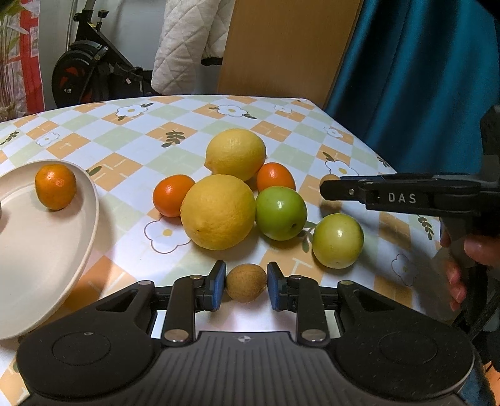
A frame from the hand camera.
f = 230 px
Question: position of the lemon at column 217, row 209 wrt camera, x right, y down, z forward, units centimetres?
Answer: (-1.9, -0.2, 16.0)

